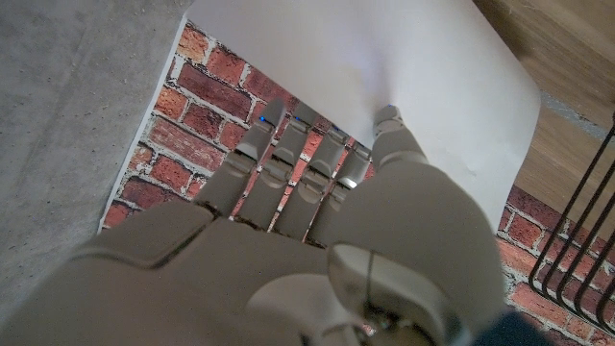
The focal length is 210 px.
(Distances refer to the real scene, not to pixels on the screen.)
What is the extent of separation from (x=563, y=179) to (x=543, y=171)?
0.033 m

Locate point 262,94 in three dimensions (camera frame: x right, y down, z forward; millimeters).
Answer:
(-117, -192, 522)

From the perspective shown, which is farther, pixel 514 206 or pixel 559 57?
pixel 514 206

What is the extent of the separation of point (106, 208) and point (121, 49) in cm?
33.7

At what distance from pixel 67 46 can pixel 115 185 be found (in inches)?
11.61

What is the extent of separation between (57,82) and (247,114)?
302mm

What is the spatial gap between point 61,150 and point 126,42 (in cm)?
20.7

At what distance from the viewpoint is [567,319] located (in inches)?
23.12

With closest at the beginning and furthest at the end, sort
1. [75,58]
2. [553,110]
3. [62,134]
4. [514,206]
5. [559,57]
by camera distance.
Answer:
[559,57]
[553,110]
[75,58]
[62,134]
[514,206]

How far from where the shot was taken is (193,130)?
51.7 centimetres

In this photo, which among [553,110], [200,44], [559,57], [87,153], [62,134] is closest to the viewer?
[559,57]

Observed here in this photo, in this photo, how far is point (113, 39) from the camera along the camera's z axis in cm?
36.7

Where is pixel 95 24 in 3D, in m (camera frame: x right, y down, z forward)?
(-0.332, -0.222, 0.331)

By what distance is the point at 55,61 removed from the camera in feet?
1.007

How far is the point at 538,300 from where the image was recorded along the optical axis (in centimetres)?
57.6

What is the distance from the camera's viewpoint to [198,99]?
1.690ft

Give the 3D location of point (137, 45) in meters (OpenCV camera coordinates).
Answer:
(-0.332, -0.239, 0.412)

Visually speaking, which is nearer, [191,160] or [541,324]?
[191,160]

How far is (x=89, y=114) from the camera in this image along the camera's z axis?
1.270ft

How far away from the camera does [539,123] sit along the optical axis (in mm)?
315

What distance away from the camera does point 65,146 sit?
1.227 ft

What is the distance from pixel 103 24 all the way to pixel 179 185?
299 mm

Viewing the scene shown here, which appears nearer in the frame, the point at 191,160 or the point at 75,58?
the point at 75,58
